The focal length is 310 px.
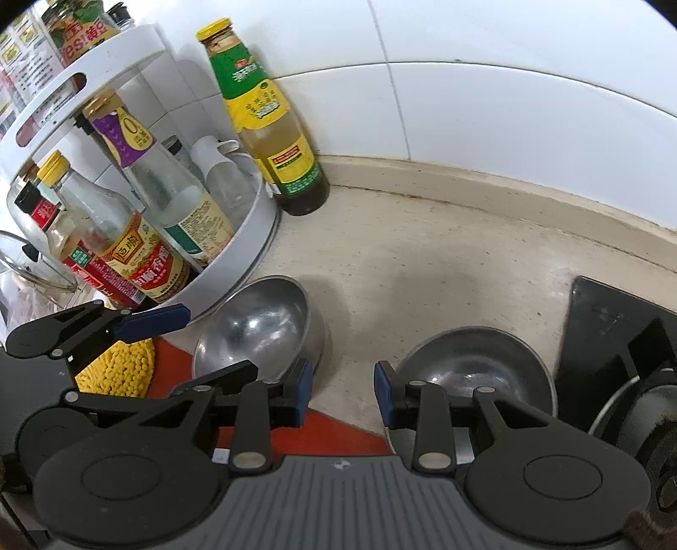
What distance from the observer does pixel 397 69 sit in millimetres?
241

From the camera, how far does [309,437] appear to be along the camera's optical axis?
24.5 centimetres

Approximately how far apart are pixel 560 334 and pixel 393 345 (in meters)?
0.154

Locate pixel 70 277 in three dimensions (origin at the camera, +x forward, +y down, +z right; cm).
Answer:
(46.7, -3.1, -55.2)

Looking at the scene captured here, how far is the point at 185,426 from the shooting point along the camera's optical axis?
64 millimetres

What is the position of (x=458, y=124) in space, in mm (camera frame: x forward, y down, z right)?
(264, -165, 114)

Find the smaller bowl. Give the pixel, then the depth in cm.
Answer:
(474, 364), 20.4 cm

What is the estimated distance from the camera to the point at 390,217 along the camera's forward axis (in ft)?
1.168

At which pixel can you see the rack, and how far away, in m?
[237, 275], 0.349 m

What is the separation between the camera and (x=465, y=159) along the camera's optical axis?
296mm

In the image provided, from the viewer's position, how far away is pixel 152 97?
1.359 feet

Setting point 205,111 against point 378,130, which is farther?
point 205,111

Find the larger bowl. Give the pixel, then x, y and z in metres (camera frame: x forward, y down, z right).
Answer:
(258, 326), at (0.263, 0.028, -0.071)

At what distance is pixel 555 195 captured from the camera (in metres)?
0.255

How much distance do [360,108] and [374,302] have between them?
0.691 feet

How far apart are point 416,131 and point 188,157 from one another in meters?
0.359

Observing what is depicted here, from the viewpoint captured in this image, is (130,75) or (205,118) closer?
(130,75)

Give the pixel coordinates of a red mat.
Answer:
[330,436]

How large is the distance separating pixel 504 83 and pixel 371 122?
0.518 ft

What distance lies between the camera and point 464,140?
275mm

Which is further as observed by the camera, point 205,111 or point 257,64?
point 205,111
